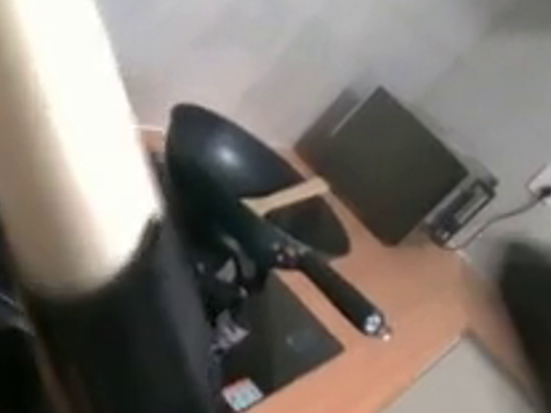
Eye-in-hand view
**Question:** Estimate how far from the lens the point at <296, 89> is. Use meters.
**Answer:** 1.53

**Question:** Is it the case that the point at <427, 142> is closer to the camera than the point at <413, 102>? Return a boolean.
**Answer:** True

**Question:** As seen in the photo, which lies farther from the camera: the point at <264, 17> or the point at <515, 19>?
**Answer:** point at <515, 19>

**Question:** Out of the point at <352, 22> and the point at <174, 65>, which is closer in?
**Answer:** point at <174, 65>

